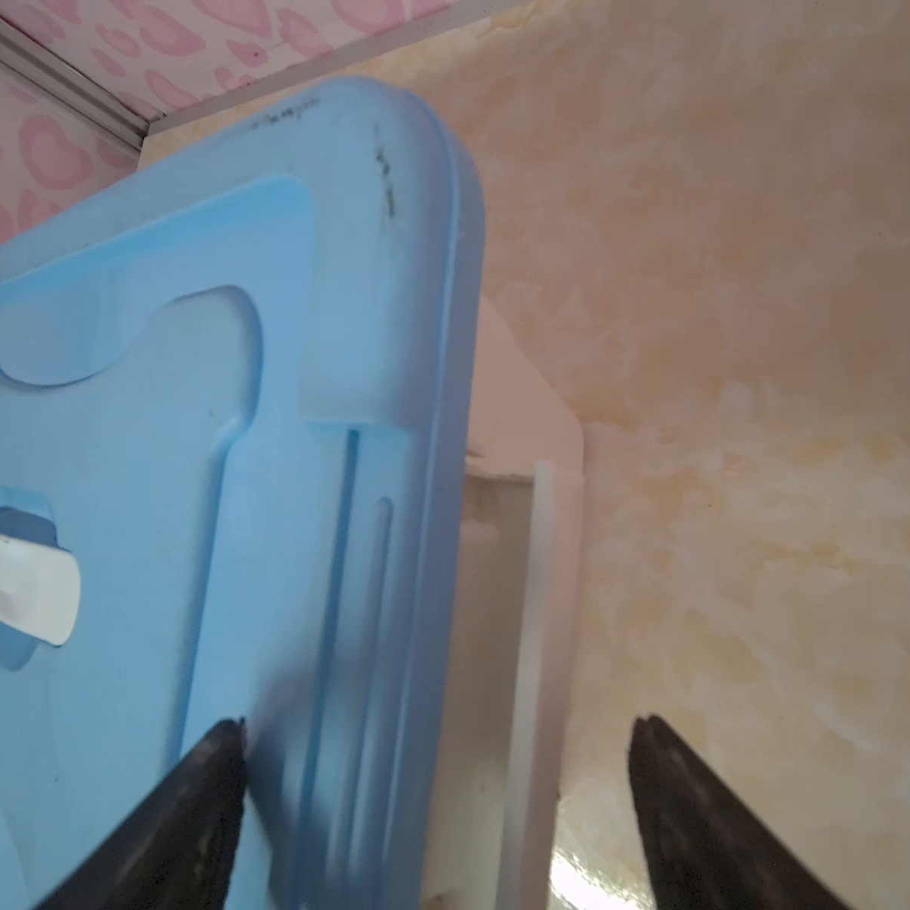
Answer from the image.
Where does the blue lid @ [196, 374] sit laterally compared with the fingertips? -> 5.6 cm left.
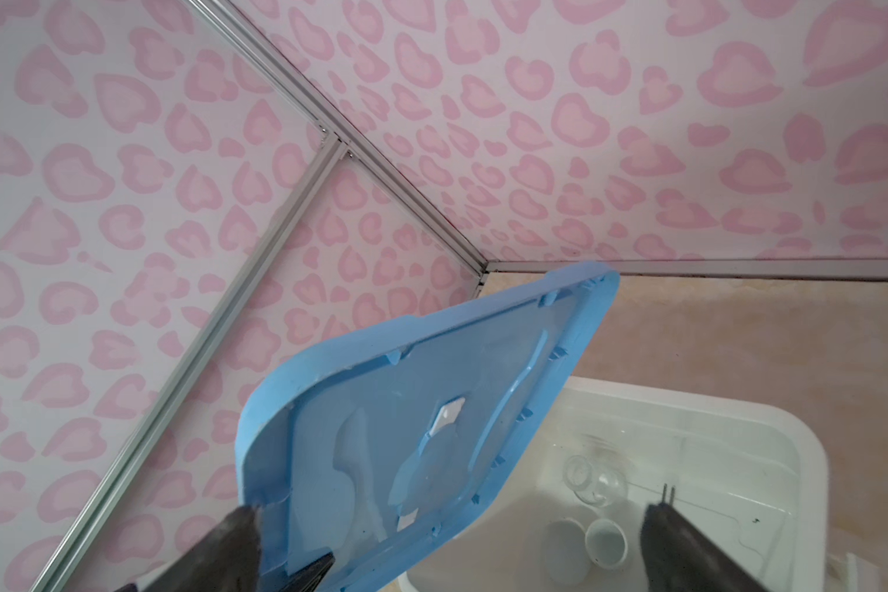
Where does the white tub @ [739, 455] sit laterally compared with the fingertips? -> 22.9 cm right.
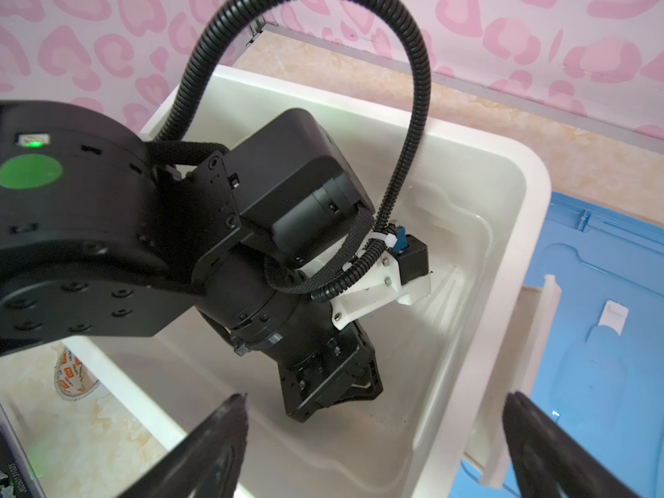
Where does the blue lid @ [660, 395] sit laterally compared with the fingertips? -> 25.5 cm right.
